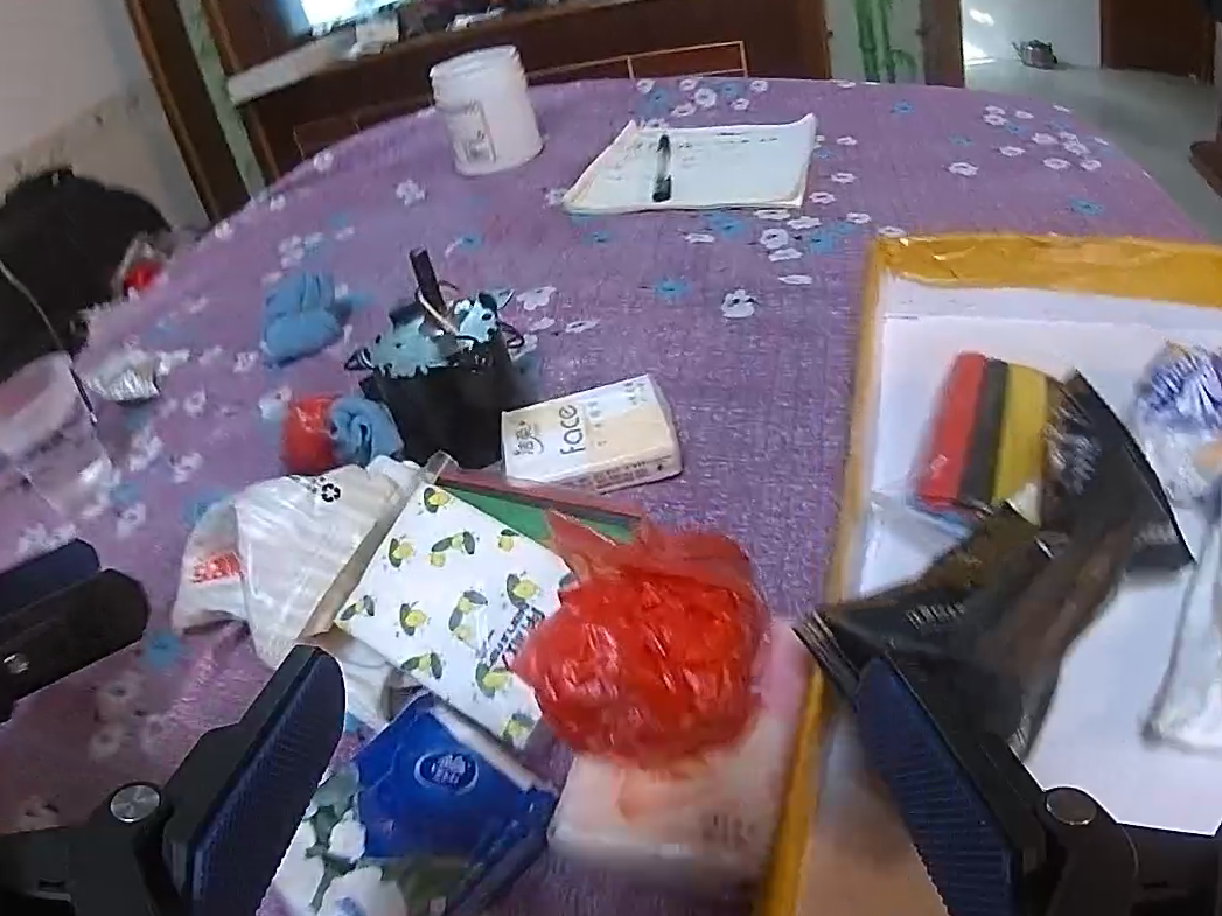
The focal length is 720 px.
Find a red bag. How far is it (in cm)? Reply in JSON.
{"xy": [644, 662], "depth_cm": 15.2}
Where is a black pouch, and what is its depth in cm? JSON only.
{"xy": [1091, 446], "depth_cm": 17.3}
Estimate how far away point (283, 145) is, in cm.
142.0
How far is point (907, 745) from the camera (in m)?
0.089
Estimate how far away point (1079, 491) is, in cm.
16.4
